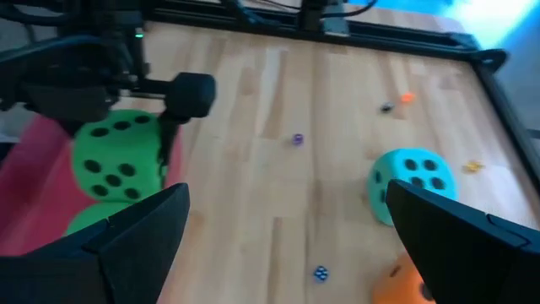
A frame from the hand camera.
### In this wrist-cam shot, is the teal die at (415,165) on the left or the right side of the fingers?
right

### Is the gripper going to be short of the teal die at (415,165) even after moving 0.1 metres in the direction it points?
yes

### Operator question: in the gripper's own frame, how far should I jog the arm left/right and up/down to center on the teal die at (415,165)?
0.170 metres right / 0.081 metres down

